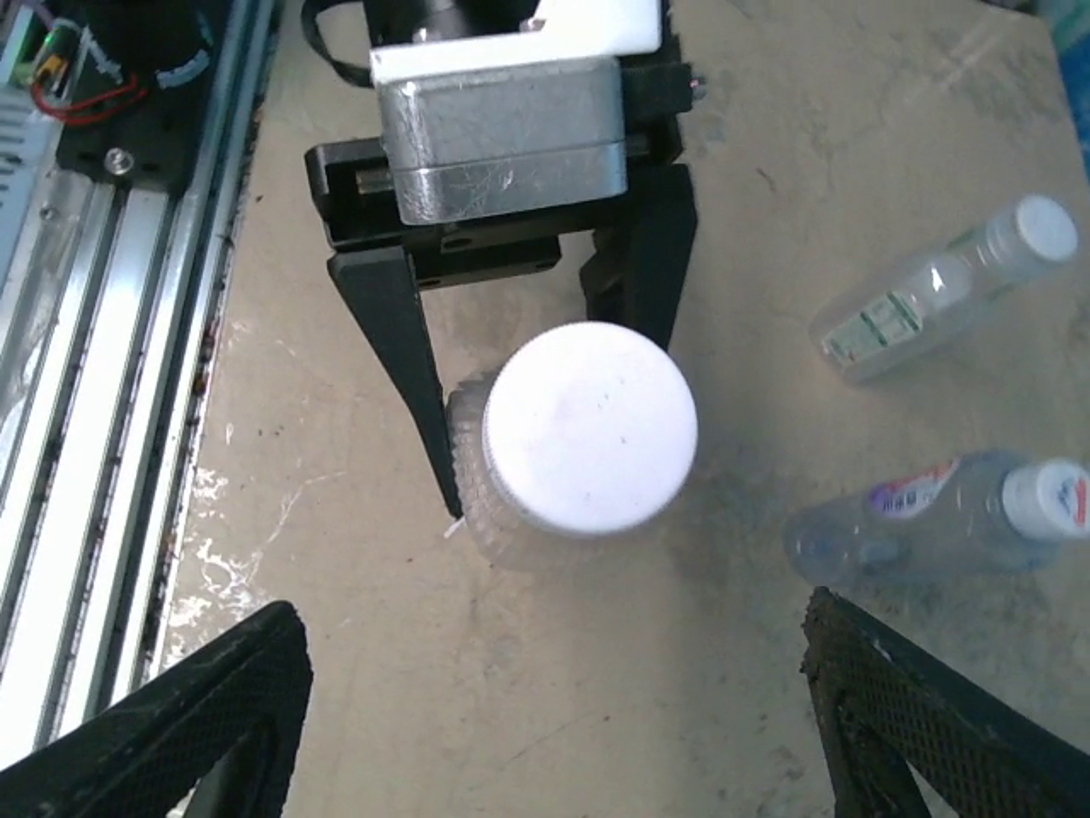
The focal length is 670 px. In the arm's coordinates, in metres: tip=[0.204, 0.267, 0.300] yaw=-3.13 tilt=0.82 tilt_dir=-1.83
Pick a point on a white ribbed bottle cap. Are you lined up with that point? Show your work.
White ribbed bottle cap: at (1034, 234)
Spot straight below the gripper: (413, 616)
Gap right in the picture ≈ 0.292 m
Gap up in the picture ≈ 0.185 m
Picture right, in the arm's axes = (cos(yaw), sin(yaw)) = (cos(-3.13), sin(-3.13)) = (-1.000, -0.012)
Picture up, in the arm's axes = (-sin(yaw), cos(yaw)) = (0.012, -1.000)
Move = gap right × picture right + gap up × picture up = 0.292 × (-1.000, -0.012) + 0.185 × (0.012, -1.000) = (-0.290, -0.189) m
Target = tip + move = (0.204, 0.267) + (-0.290, -0.189) = (-0.086, 0.078) m
Distance to move = √((-0.290)² + (-0.189)²) = 0.346 m
Lined up (within 0.02 m)? 0.346 ≥ 0.02, so no
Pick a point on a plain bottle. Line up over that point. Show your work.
Plain bottle: at (929, 297)
Spot straight below the gripper: (413, 616)
Gap right in the picture ≈ 0.285 m
Gap up in the picture ≈ 0.178 m
Picture right, in the arm's axes = (cos(yaw), sin(yaw)) = (cos(-3.13), sin(-3.13)) = (-1.000, -0.012)
Picture up, in the arm's axes = (-sin(yaw), cos(yaw)) = (0.012, -1.000)
Move = gap right × picture right + gap up × picture up = 0.285 × (-1.000, -0.012) + 0.178 × (0.012, -1.000) = (-0.283, -0.181) m
Target = tip + move = (0.204, 0.267) + (-0.283, -0.181) = (-0.079, 0.086) m
Distance to move = √((-0.283)² + (-0.181)²) = 0.336 m
Lined up already (within 0.02 m)? 0.336 ≥ 0.02, so no
